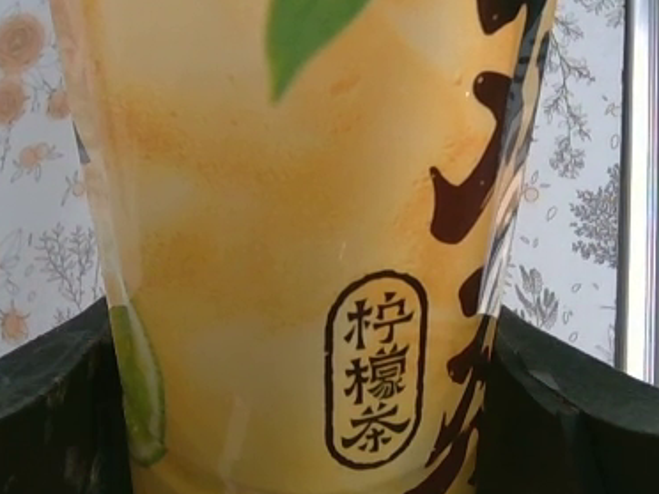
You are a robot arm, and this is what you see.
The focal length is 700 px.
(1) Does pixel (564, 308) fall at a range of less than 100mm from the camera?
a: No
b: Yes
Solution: a
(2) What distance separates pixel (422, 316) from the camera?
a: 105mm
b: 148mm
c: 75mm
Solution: c
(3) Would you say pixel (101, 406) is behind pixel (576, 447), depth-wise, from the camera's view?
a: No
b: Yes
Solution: b
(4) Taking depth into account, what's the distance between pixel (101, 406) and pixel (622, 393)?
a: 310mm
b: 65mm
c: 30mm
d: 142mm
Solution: b
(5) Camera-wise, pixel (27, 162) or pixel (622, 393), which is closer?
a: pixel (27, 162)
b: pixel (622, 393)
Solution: b
